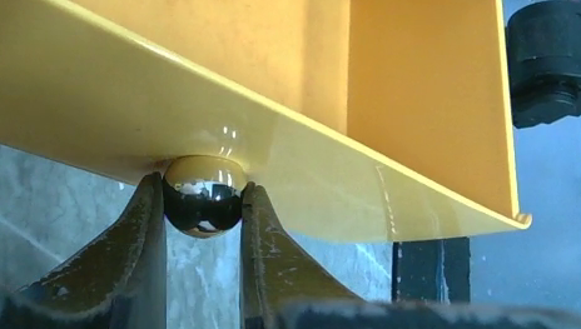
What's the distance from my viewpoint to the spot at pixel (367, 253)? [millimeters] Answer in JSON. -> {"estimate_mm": 429}
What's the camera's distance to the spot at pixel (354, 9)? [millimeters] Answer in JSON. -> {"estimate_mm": 249}
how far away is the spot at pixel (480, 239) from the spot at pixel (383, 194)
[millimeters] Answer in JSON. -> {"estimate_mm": 439}
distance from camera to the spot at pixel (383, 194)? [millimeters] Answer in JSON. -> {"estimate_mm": 157}
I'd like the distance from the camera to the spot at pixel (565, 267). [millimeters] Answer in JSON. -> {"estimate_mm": 769}
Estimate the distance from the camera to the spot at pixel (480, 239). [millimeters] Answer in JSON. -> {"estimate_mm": 561}
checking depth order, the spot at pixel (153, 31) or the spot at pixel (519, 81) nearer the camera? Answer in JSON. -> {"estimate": "spot at pixel (153, 31)"}
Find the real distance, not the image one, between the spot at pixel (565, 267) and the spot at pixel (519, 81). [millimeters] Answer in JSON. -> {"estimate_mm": 448}
